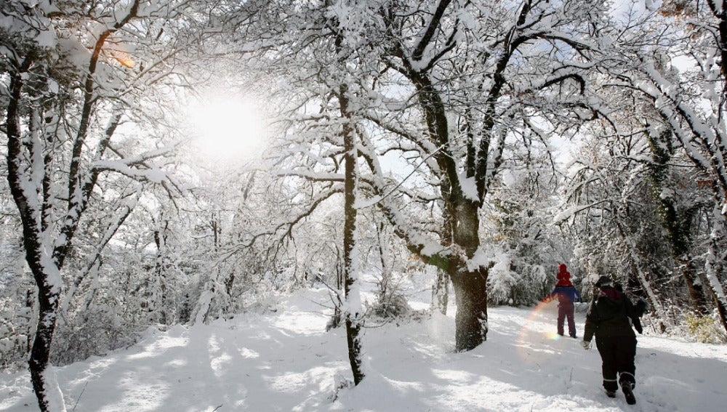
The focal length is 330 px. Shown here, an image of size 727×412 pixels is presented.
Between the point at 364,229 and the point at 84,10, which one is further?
the point at 364,229

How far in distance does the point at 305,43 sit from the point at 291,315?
17752 mm

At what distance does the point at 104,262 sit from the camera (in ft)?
50.6

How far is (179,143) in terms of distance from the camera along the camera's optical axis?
26.1 feet

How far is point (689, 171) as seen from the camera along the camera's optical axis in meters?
10.7

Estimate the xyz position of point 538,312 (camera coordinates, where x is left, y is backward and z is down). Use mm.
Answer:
(-11782, -22125, 7153)

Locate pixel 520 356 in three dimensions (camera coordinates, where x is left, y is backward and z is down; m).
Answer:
(-2.81, -5.89, 2.70)

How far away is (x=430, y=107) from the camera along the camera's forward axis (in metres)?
6.05

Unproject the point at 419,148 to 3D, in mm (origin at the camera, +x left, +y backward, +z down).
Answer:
(-1284, -7582, -1326)

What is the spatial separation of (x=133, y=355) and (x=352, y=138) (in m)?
8.01

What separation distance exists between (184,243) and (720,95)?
60.0 feet

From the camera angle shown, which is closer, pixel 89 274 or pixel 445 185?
pixel 445 185

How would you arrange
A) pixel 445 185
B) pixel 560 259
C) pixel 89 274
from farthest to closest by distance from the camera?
pixel 560 259
pixel 89 274
pixel 445 185

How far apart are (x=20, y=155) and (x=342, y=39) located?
425 cm

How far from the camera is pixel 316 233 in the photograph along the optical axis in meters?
11.4

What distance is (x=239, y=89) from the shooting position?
212 inches

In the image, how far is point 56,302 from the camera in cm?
432

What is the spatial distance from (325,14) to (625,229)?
12734mm

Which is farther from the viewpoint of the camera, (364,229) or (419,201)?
(364,229)

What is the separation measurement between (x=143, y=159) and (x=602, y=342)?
9880mm

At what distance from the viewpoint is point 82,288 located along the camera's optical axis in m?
16.3

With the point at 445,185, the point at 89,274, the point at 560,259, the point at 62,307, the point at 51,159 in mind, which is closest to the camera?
the point at 51,159

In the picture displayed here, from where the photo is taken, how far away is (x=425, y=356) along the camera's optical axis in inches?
281
